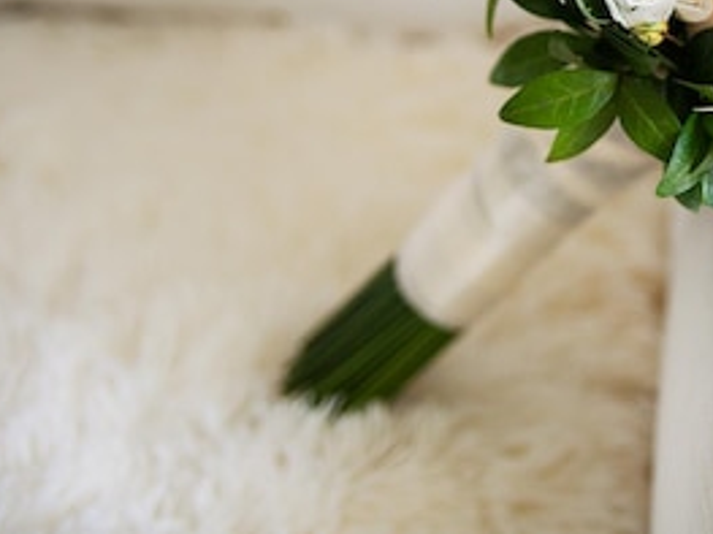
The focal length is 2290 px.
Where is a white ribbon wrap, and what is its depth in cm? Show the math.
Position in the image: (505, 220)
Opposite edges: (405, 296), (622, 134)
Apparent size = √((622 − 405)² + (296 − 134)²) = 271 px
Physical size ≈ 9.8 cm
Distance from the camera = focal length × physical size ÷ apparent size = 2290 × 9.8 ÷ 271 = 82.8 cm
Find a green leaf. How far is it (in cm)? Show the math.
Position in the image: (559, 98)
Opposite edges: (500, 115), (614, 85)
Apparent size = √((614 − 500)² + (115 − 85)²) = 118 px
Physical size ≈ 3.6 cm
Distance from the camera = focal length × physical size ÷ apparent size = 2290 × 3.6 ÷ 118 = 69.9 cm
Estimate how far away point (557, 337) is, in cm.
88.2
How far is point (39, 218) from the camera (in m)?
0.918
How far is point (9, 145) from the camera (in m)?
0.957
